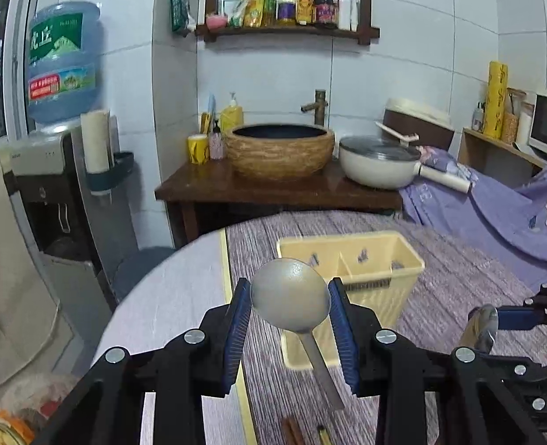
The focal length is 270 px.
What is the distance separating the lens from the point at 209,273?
0.467 metres

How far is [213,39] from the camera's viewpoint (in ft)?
3.178

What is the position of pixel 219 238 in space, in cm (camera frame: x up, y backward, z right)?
(-3.3, -56.2, -11.4)

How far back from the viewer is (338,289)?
11.0 cm

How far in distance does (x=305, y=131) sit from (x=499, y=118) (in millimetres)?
901

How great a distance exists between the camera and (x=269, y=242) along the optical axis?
0.551 meters

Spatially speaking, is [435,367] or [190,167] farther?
[190,167]

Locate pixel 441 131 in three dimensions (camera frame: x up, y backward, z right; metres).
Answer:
(0.351, -0.868, 0.650)

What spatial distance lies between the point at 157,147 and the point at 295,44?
0.705 meters

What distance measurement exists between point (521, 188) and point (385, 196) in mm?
523

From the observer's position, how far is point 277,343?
0.343 meters

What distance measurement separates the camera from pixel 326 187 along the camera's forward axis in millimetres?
833

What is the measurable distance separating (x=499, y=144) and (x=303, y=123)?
0.876 m

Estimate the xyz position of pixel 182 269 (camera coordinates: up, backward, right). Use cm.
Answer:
(-8.6, -47.4, -16.8)

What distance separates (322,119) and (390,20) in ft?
1.907

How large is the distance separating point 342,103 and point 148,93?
2.596 feet

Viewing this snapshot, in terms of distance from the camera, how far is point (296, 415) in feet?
0.816

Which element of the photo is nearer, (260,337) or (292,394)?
(292,394)

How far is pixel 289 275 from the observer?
0.117m

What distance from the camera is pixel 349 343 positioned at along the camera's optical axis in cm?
8.0

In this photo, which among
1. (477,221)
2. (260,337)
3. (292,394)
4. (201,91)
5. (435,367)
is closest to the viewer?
(435,367)

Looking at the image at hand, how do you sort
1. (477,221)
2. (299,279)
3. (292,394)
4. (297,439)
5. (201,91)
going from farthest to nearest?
(201,91)
(477,221)
(292,394)
(297,439)
(299,279)
